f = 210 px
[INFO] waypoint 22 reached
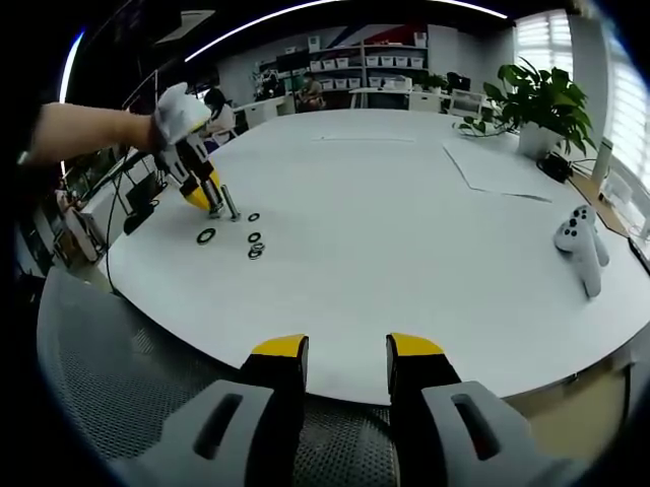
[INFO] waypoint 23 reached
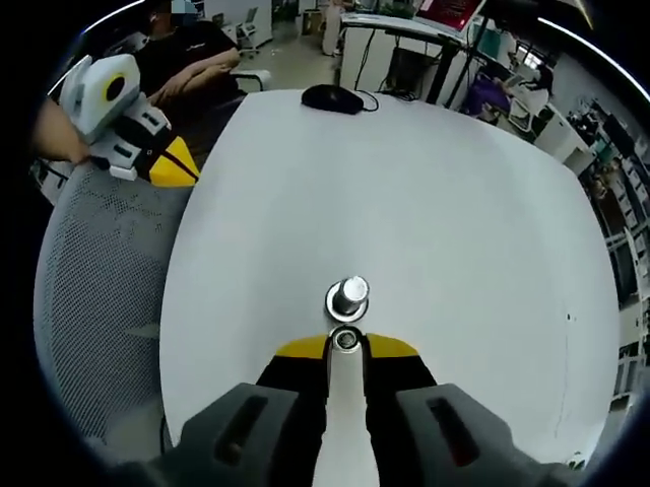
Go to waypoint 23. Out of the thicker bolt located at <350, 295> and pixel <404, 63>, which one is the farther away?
Pixel <404, 63>

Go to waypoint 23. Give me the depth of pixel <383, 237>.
224 mm

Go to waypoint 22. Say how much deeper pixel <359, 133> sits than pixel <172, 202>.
160 mm

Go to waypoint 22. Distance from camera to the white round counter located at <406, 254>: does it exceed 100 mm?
Yes

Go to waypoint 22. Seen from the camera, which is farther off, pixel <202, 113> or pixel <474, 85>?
Pixel <474, 85>

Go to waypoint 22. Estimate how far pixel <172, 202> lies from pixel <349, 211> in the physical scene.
467 mm

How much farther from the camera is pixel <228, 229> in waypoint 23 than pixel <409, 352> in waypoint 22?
129 mm

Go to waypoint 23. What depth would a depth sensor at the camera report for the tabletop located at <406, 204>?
246 mm

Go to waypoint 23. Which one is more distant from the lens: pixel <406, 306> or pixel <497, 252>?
Pixel <497, 252>

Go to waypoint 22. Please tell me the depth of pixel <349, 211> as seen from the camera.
291 mm

